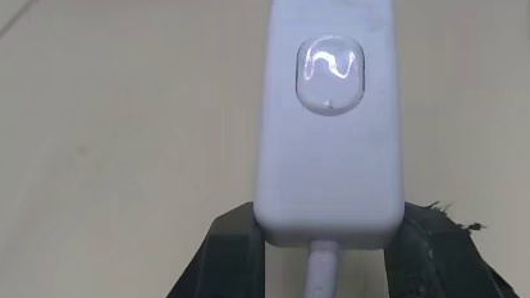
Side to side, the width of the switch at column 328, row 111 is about 1 centimeter.
